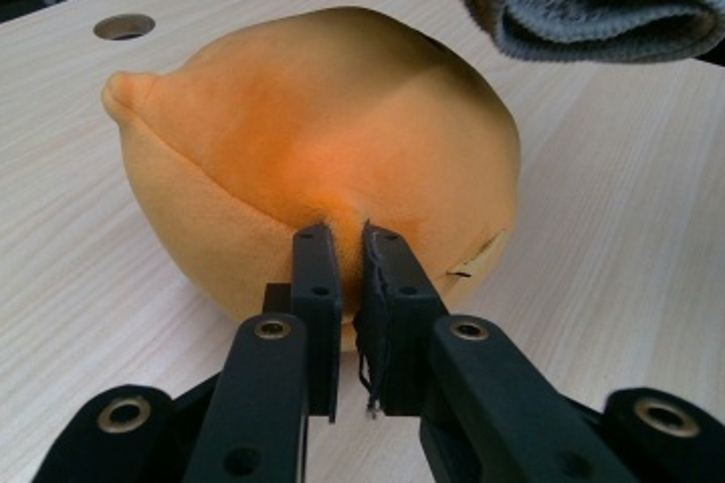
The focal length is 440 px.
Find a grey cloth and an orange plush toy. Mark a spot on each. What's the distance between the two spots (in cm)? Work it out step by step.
Grey cloth: at (544, 29), depth ≈ 12.4 cm
Orange plush toy: at (326, 122), depth ≈ 12.8 cm
Offset across the image ≈ 6.7 cm
Depth offset = 12.8 - 12.4 = 0.4 cm
Total distance = √(offset across the image² + depth offset²) = √(6.7² + 0.4²) = 6.7 cm
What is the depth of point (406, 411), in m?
0.083
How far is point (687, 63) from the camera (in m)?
0.339
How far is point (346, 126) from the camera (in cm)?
12.8
